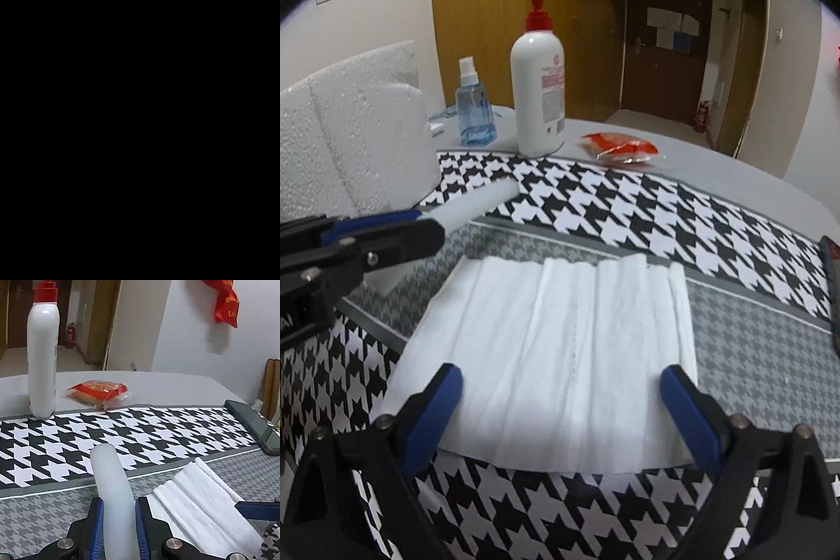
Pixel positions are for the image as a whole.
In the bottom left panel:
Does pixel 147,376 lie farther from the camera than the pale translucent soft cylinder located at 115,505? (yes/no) yes
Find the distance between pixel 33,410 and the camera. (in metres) roughly 0.242 m
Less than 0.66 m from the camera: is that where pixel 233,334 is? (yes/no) no
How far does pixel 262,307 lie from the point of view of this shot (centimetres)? roughly 143.2 cm
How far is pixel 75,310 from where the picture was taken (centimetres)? roughly 319.5 cm
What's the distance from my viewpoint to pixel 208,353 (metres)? roughly 1.489 m
